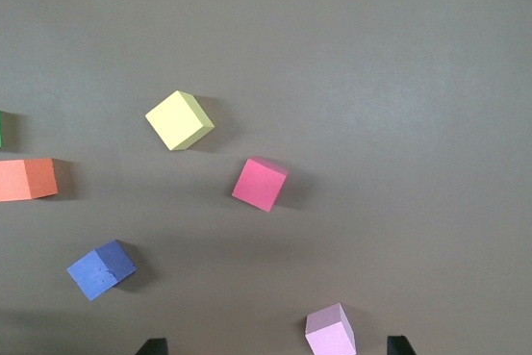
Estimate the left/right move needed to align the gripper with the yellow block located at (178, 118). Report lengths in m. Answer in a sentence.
The lateral move that lines the hand up with the yellow block located at (178, 118) is 0.157 meters left.
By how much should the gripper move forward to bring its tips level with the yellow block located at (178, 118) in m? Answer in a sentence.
The approach depth from the fingertips to the yellow block located at (178, 118) is about 0.365 meters.
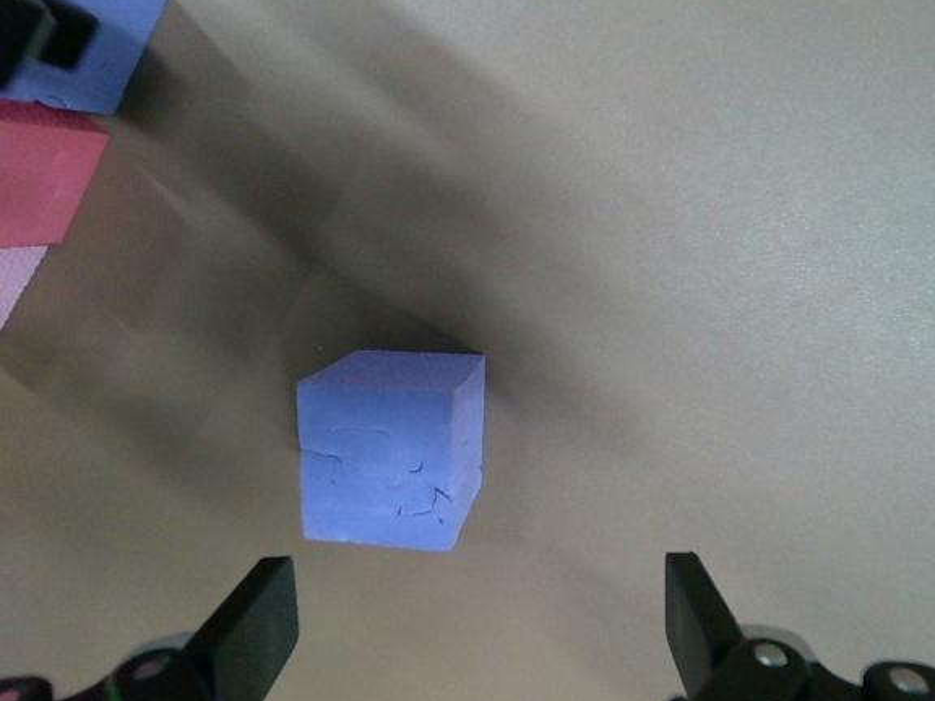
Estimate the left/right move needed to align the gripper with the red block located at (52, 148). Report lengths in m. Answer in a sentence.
The lateral move that lines the hand up with the red block located at (52, 148) is 0.181 meters left.
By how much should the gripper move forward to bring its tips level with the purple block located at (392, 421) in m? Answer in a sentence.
The approach depth from the fingertips to the purple block located at (392, 421) is about 0.063 meters.
